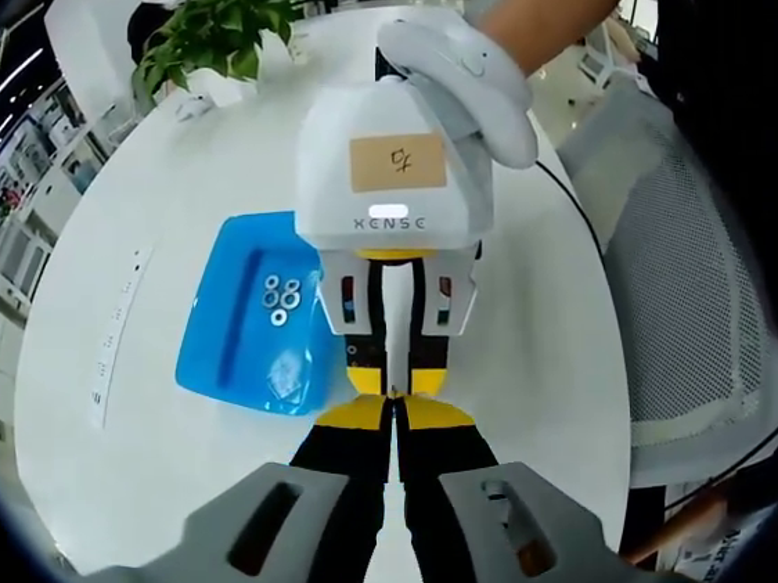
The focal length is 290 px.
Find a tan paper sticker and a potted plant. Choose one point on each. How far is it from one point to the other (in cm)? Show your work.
Tan paper sticker: at (388, 162), depth ≈ 7.4 cm
Potted plant: at (206, 49), depth ≈ 34.6 cm
Offset across the image ≈ 50.4 cm
Depth offset = 34.6 − 7.4 = 27.2 cm
Total distance = √(offset across the image² + depth offset²) = √(50.4² + 27.2²) = 57.3 cm
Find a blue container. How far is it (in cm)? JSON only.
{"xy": [242, 360], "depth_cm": 22.9}
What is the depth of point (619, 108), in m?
0.244
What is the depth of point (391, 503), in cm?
16.4
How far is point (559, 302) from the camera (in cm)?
23.8
